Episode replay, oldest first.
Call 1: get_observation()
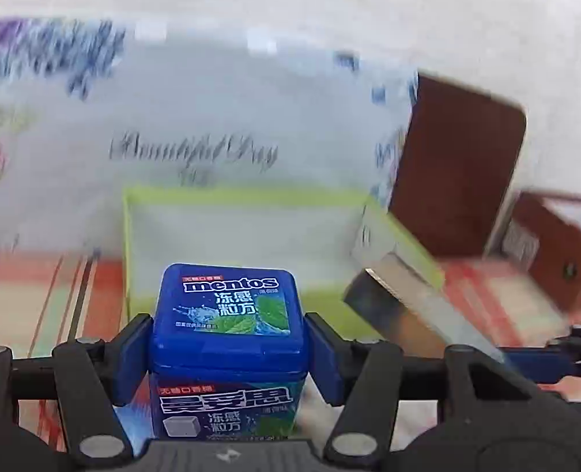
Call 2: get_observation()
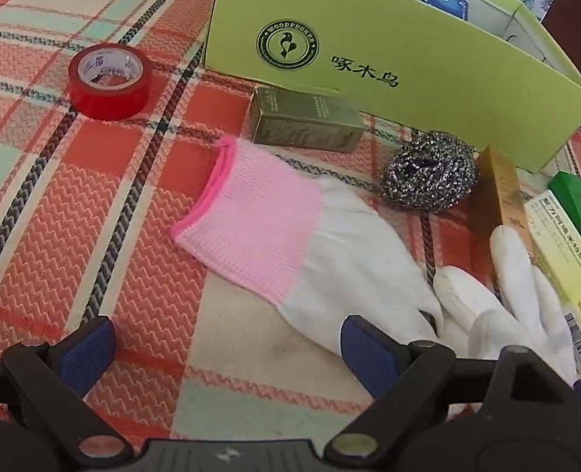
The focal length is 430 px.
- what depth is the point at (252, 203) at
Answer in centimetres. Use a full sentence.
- The point at (252, 203) lies at roughly 18.8 cm from the camera.
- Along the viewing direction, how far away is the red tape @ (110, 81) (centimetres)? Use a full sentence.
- From the lens, the red tape @ (110, 81) is about 20.8 cm away.
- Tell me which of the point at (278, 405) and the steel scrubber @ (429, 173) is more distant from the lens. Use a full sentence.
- Of the point at (278, 405) and the steel scrubber @ (429, 173), the one with the larger depth is the steel scrubber @ (429, 173).
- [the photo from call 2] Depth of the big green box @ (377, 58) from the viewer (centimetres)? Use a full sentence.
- The depth of the big green box @ (377, 58) is 23.6 cm.
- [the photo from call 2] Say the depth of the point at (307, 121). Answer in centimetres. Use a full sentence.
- From the look of it, the point at (307, 121) is 22.0 cm from the camera.
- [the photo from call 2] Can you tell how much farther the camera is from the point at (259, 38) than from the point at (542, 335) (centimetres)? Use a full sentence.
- The point at (259, 38) sits deeper in the scene than the point at (542, 335), by 5.2 cm.
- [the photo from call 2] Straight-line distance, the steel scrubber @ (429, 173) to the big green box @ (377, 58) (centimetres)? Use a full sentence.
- Going straight from the steel scrubber @ (429, 173) to the big green box @ (377, 58) covers 7.9 cm.
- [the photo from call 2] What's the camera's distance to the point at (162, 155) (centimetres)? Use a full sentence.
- Along the camera's viewing axis, the point at (162, 155) is 20.4 cm out.
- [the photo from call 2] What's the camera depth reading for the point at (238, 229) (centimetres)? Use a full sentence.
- From where the picture was taken, the point at (238, 229) is about 18.0 cm away.
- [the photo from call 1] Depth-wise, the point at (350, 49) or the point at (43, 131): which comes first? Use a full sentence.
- In the depth comparison of the point at (350, 49) and the point at (43, 131), the closer one is the point at (43, 131).
